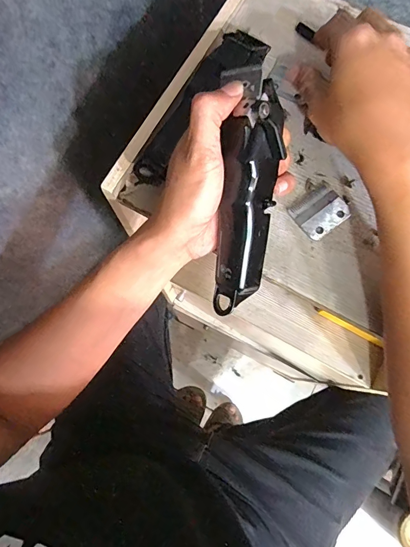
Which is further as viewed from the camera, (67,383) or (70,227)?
(70,227)

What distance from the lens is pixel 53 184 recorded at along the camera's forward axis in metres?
0.499

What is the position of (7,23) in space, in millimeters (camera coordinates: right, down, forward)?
(-174, -219, 331)

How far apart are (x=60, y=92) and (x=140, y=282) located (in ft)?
0.878

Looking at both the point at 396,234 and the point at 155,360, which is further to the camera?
the point at 155,360

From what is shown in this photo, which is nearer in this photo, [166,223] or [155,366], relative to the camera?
[166,223]

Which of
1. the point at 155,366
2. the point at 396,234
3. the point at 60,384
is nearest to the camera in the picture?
the point at 396,234

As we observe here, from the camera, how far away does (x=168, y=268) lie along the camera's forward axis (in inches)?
12.44

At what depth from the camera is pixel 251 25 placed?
0.384 metres

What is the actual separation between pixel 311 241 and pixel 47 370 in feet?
0.880

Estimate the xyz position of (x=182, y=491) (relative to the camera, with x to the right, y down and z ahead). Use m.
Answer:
(-0.024, 0.232, 0.401)

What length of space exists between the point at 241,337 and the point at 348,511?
0.383 meters

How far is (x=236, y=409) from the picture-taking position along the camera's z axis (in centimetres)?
110.3

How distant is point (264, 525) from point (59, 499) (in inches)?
14.07

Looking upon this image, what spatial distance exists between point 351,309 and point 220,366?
35.68 inches

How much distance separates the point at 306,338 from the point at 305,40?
0.400 metres

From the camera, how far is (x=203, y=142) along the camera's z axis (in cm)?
25.6

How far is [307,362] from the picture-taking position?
802mm

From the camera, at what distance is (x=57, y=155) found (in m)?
0.479

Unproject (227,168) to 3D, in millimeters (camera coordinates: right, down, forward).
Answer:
(17, -78, 280)

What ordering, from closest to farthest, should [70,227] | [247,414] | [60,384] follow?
[60,384], [70,227], [247,414]

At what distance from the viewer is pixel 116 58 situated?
49.4 centimetres

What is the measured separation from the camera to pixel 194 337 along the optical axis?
3.856 ft
